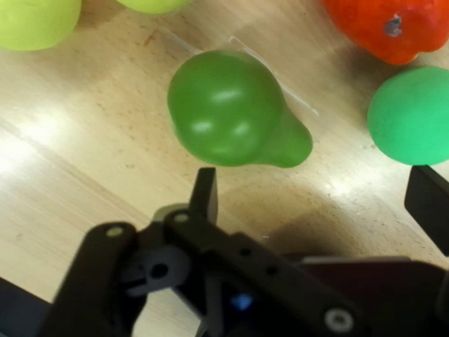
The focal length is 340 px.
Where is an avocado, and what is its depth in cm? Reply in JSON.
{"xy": [231, 108], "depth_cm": 18.1}
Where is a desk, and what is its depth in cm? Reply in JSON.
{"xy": [98, 163], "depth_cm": 24.6}
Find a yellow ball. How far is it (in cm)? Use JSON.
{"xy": [19, 21], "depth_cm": 16.9}
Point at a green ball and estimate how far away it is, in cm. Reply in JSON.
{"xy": [423, 115], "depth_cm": 18.8}
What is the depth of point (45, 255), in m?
0.27
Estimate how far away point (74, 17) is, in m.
0.19
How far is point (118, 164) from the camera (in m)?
0.25
